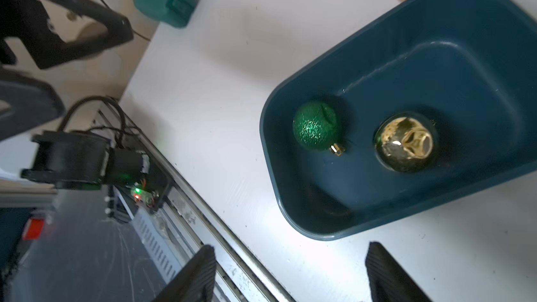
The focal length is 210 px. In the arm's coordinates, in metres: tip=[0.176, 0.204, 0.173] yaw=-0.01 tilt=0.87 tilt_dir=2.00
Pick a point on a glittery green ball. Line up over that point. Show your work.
Glittery green ball: at (316, 123)
Where the gripper would land: (343, 233)
Offset right in the picture ≈ -0.025 m
Offset up in the picture ≈ 0.105 m
Picture right, in the arm's axes = (cos(yaw), sin(yaw)) = (cos(-0.01), sin(-0.01)) = (1.000, -0.010)
Picture up, in the arm's axes = (-sin(yaw), cos(yaw)) = (0.010, 1.000)
Move = offset right × picture right + offset up × picture up = -0.025 × (1.000, -0.010) + 0.105 × (0.010, 1.000) = (-0.024, 0.105) m
Target = tip + move = (0.176, 0.204) + (-0.024, 0.105) = (0.152, 0.309) m
Distance to move = √((-0.024)² + 0.105²) = 0.108 m
Lined up to begin with (within 0.02 m)? 0.108 ≥ 0.02, so no
